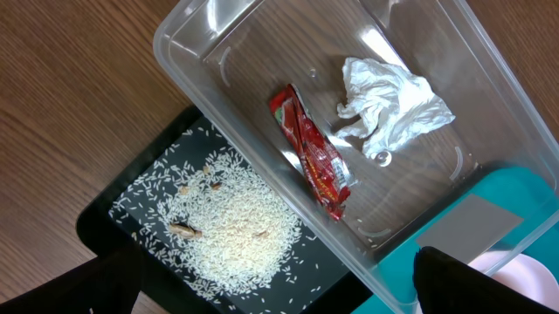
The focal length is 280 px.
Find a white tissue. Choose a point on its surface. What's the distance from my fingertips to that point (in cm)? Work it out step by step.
Where the fingertips would meet: at (278, 258), depth: about 9.5 cm
White tissue: at (396, 105), depth: about 24.5 cm
Ahead = object depth - fingertip depth = 24.5 - 9.5 = 15.0 cm
Right of the fingertips: about 10.1 cm
Down from the fingertips: about -7.9 cm
Distance = sqrt(ahead^2 + right^2 + down^2) = sqrt(15.0^2 + 10.1^2 + (-7.9)^2) = 19.7 cm
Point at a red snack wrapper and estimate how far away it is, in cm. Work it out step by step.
Position in the image: (325, 167)
Edges: (284, 90), (342, 202)
Size in pixels = sqrt((342 - 284)^2 + (202 - 90)^2) = 126 px
True size: about 12.9 cm
Distance from the camera = focal length * true size / size in pixels = 280 * 12.9 / 126 = 28.7 cm
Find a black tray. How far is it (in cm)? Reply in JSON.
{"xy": [338, 299], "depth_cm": 33.1}
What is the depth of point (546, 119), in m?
0.320
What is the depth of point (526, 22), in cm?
29.7
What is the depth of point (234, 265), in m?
0.325
